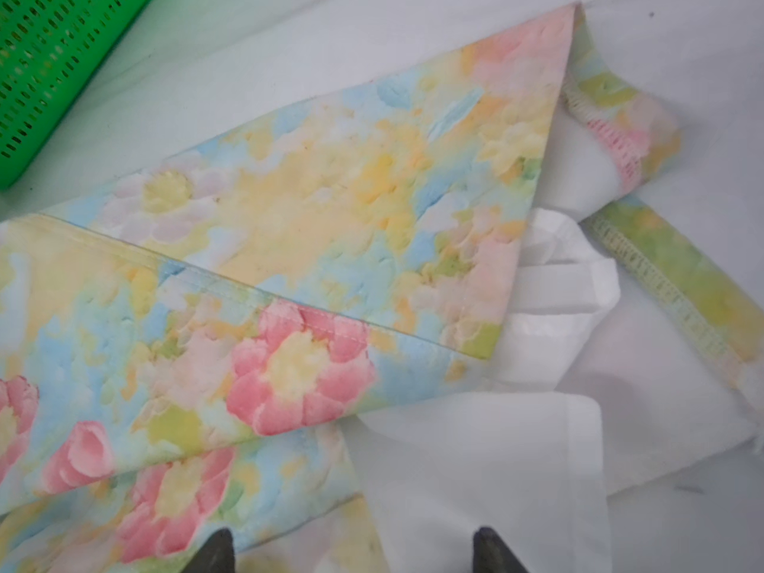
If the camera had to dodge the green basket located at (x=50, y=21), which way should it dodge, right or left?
Right.
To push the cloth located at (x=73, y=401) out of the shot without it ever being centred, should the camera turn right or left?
Right.
